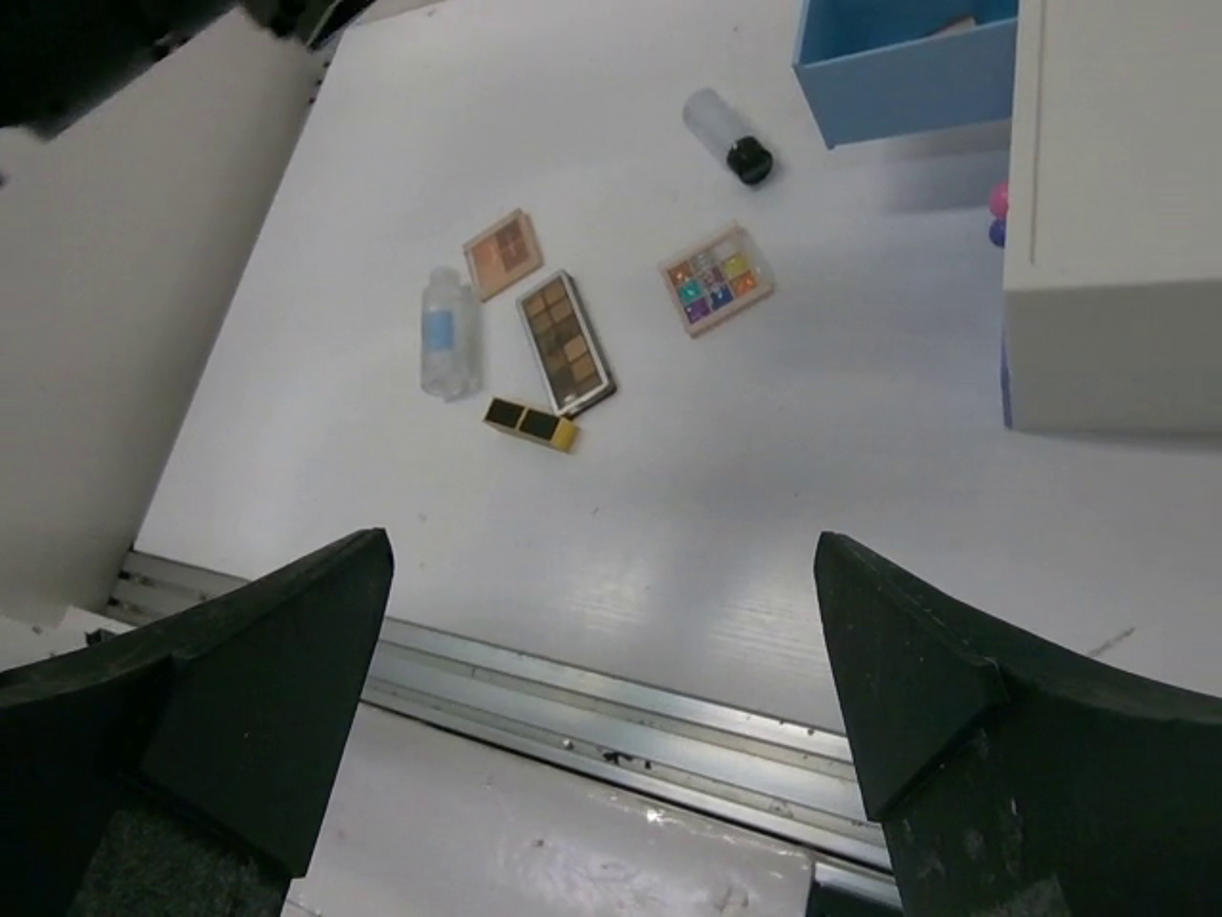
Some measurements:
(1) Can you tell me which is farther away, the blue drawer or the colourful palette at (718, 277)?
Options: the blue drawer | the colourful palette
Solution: the colourful palette
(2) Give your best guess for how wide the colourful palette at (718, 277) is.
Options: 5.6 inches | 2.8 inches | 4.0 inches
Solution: 2.8 inches
